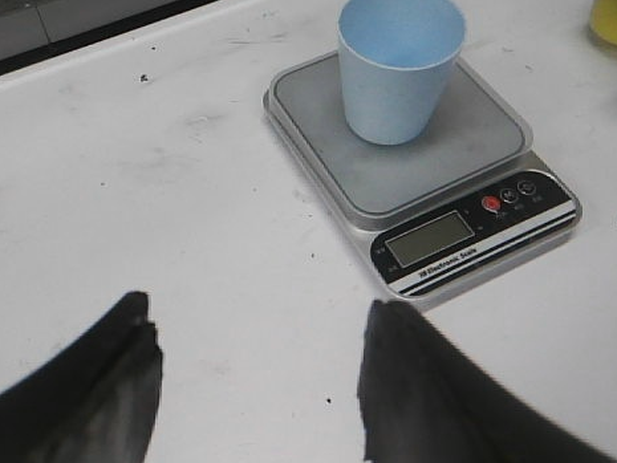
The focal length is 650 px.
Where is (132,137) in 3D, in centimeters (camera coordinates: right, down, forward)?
(-13.5, -7.2, 49.0)

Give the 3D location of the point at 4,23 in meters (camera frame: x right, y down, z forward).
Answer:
(-0.238, -0.163, 0.493)

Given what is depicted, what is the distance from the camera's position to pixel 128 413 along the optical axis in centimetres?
10.1

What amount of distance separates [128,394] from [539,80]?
0.50 meters

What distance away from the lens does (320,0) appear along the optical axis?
0.58 meters

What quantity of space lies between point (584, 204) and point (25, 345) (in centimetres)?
37.9

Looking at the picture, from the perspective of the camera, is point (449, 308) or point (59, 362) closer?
point (59, 362)

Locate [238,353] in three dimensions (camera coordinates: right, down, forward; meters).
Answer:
(-0.043, 0.074, 0.399)

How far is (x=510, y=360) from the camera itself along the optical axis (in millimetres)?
400

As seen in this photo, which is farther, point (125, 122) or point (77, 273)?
point (125, 122)

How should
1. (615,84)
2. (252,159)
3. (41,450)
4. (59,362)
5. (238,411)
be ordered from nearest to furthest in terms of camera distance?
1. (41,450)
2. (59,362)
3. (238,411)
4. (252,159)
5. (615,84)

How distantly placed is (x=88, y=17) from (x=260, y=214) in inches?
9.43

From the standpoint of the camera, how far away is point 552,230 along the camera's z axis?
0.43 m

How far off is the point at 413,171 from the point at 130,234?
0.643 feet

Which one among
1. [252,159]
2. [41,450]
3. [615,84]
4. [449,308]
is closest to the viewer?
[41,450]

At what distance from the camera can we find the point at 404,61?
1.420 feet

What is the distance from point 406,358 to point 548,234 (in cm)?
34.7

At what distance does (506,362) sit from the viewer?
1.310ft

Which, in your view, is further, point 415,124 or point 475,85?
point 475,85

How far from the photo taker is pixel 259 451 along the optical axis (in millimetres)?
369

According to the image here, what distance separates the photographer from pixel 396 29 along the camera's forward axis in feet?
1.38

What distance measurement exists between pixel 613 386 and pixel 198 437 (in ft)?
0.78

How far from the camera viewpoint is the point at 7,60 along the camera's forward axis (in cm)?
52.8
